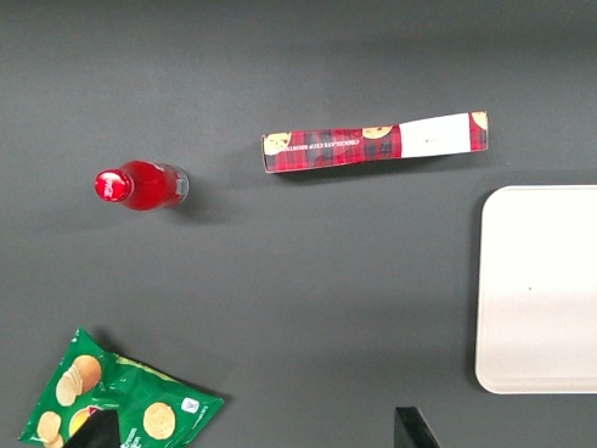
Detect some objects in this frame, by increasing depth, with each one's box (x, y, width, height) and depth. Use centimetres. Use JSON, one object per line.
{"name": "red bottle", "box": [95, 161, 93, 50], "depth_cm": 43.5}
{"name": "red plaid cookie box", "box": [261, 112, 227, 61], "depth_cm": 49.3}

